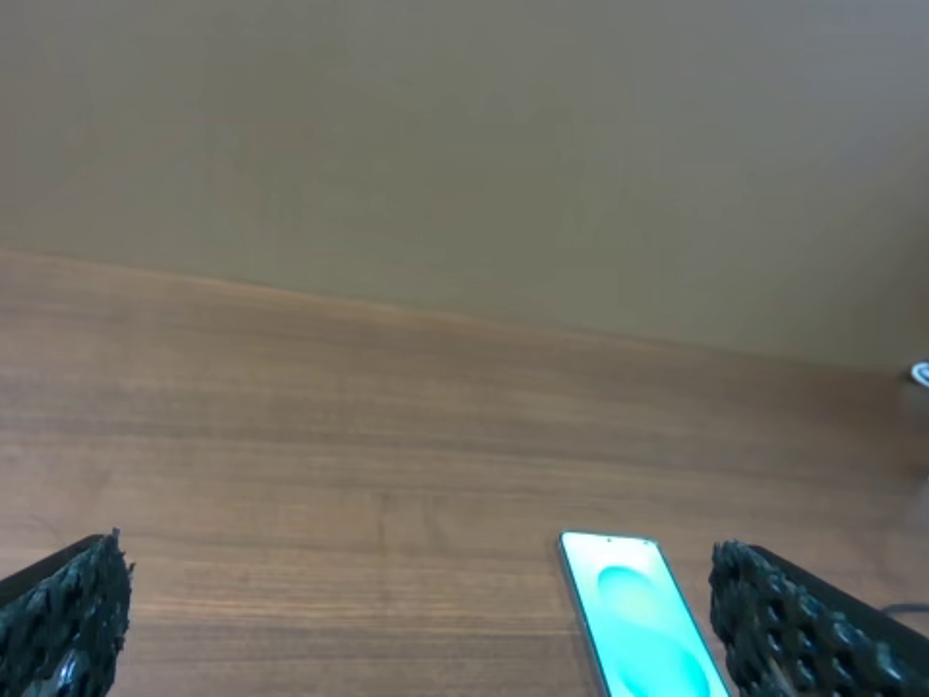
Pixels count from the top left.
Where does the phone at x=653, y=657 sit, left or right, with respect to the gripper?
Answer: Right, judging by the image.
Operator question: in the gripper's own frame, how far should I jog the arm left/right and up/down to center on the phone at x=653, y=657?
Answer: You'd move 12.0cm to the right and 22.5cm down.
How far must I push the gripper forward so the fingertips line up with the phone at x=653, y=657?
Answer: About 15.9cm along the axis.
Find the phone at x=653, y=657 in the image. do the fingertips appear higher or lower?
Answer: The fingertips are higher in the image.
